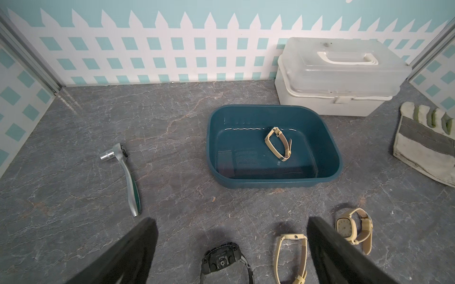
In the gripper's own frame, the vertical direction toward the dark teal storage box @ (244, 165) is down.
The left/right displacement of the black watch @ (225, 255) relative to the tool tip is 0.6cm to the left.
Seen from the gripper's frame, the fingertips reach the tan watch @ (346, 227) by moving 19.8cm to the right, 16.1cm down and 11.3cm forward.
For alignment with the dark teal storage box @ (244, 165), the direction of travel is right.
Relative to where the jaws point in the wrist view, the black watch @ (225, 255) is 13.9cm down.
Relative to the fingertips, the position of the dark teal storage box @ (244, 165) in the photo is higher.
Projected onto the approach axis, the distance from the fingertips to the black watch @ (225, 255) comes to 6.0cm.
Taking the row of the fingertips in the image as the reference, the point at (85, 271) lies below it.
